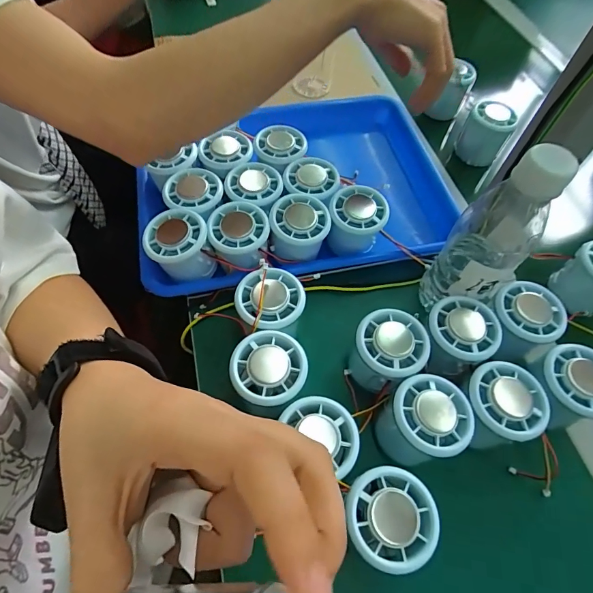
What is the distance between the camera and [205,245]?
0.350 metres

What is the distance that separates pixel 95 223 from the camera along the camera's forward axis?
654 millimetres

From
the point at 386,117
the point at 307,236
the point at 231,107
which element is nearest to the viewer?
the point at 231,107

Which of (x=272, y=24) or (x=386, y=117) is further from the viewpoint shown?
(x=386, y=117)

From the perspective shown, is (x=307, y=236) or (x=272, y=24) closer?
(x=272, y=24)

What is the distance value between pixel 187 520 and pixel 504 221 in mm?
314

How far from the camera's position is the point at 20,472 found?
23.5 cm

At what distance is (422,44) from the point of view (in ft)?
1.073

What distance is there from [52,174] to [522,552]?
0.707m

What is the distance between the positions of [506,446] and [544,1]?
42.91 inches

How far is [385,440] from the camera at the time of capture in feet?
1.030

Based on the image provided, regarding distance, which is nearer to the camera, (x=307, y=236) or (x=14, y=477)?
(x=14, y=477)

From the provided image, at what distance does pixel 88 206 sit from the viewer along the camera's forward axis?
2.069 feet

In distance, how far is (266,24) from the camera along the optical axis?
27.3 centimetres

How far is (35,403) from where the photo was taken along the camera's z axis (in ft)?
0.840

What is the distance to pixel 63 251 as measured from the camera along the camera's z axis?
0.321 metres

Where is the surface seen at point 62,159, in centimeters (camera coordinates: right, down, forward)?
(-34.1, -19.9, 55.9)

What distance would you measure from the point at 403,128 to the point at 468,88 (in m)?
0.117

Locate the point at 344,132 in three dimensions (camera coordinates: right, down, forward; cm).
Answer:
(6.5, -22.3, 52.2)

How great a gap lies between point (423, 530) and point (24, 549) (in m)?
0.261

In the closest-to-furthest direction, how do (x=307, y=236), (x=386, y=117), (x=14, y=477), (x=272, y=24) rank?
(x=14, y=477) → (x=272, y=24) → (x=307, y=236) → (x=386, y=117)

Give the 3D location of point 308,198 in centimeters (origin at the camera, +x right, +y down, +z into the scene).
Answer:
(1.1, -9.4, 36.7)

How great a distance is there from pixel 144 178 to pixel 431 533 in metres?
0.410
